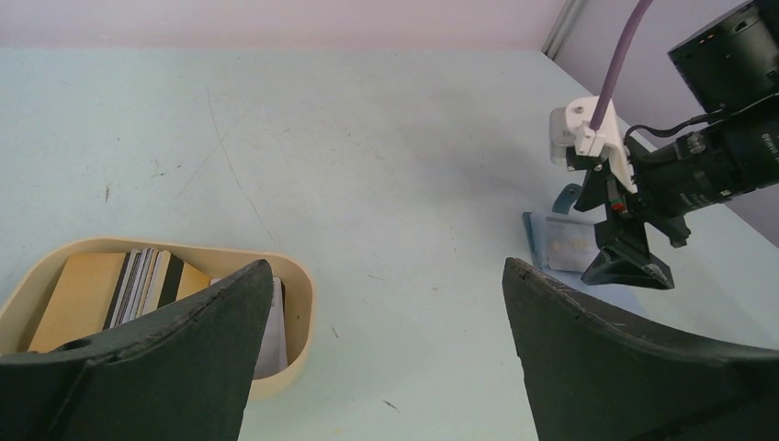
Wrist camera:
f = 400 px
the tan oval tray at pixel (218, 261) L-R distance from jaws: left: 133 mm
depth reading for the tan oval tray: 307 mm
